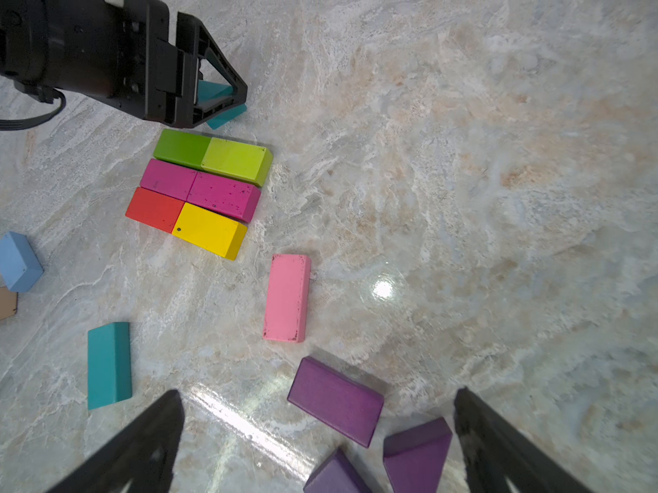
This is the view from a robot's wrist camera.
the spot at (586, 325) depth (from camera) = 17.5 centimetres
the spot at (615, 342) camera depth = 17.0 centimetres
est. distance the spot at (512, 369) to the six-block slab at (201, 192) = 26.7 centimetres
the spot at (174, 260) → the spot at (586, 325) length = 31.3 centimetres
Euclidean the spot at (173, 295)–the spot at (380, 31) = 29.6 centimetres
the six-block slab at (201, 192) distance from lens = 24.4 centimetres
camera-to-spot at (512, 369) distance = 17.8 centimetres
